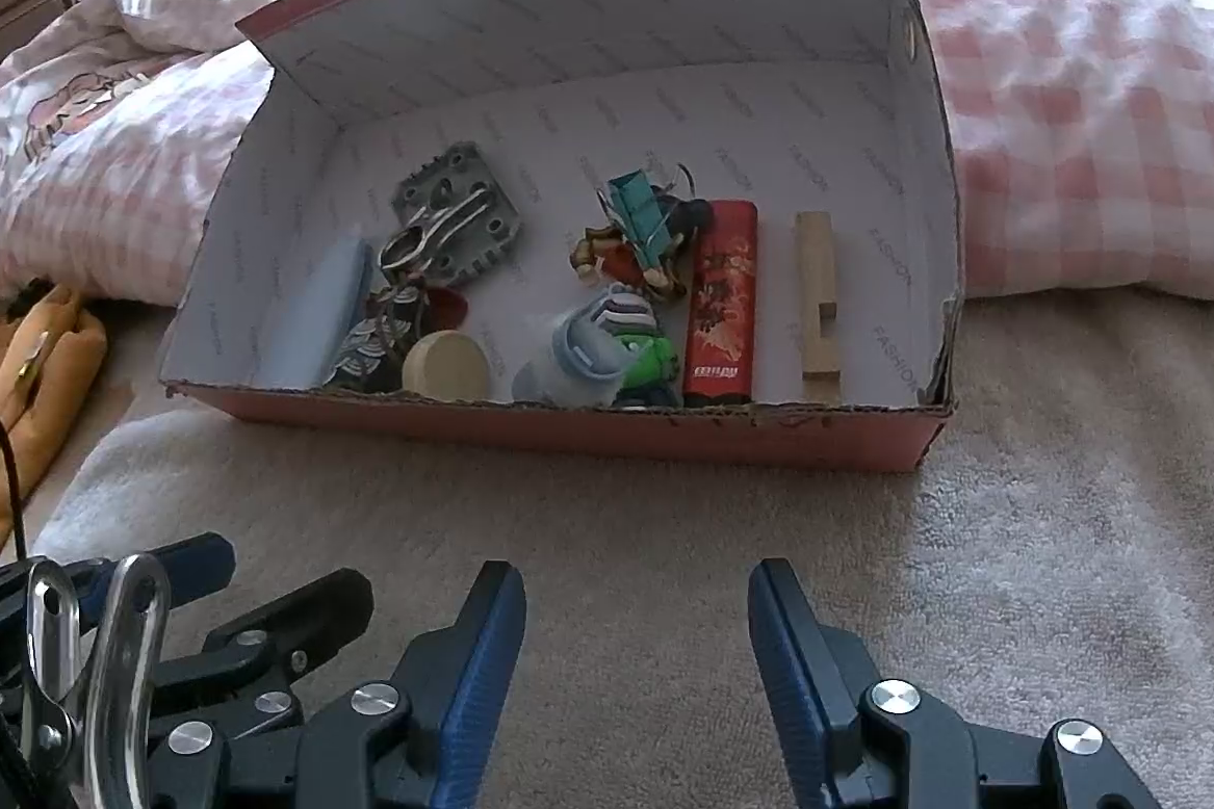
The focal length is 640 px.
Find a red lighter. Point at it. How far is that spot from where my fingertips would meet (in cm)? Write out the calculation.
Where the fingertips would meet: pixel (643, 589), depth ≈ 12.9 cm
Red lighter: pixel (722, 275), depth ≈ 19.0 cm
Ahead = object depth - fingertip depth = 19.0 - 12.9 = 6.1 cm
Right of the fingertips ≈ 2.4 cm
Down from the fingertips ≈ -7.8 cm
Distance = √(ahead² + right² + down²) = √(6.1² + 2.4² + (-7.8)²) = 10.2 cm
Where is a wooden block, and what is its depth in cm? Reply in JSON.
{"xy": [815, 237], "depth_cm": 18.8}
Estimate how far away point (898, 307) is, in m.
0.183
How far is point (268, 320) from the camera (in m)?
0.259
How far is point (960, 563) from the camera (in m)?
0.145
